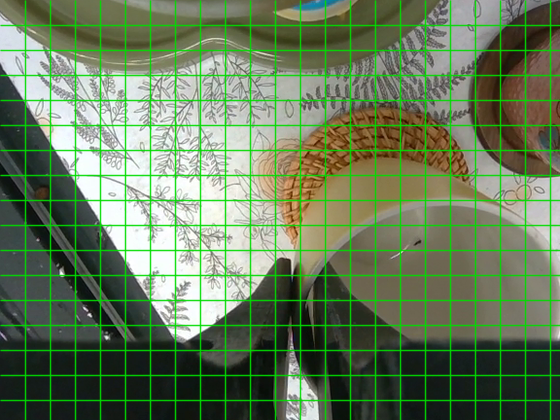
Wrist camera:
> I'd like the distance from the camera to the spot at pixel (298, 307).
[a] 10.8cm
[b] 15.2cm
[a]
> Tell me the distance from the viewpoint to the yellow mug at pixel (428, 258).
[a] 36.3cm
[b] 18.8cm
[b]
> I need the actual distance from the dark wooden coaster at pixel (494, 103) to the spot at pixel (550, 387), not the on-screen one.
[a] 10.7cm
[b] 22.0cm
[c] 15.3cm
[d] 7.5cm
[b]
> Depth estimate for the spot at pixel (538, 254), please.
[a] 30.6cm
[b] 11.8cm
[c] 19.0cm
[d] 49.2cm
[b]
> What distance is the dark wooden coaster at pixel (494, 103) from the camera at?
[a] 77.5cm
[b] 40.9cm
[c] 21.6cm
[c]
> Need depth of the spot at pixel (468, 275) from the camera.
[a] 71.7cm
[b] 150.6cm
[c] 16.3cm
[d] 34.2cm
[c]
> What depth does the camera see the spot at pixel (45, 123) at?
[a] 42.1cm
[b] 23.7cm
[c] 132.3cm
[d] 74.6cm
[b]
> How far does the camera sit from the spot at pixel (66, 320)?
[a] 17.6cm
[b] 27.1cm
[b]
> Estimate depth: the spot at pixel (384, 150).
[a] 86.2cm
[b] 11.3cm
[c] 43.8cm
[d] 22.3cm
[d]
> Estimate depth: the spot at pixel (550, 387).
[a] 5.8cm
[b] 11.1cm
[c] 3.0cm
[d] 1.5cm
[c]
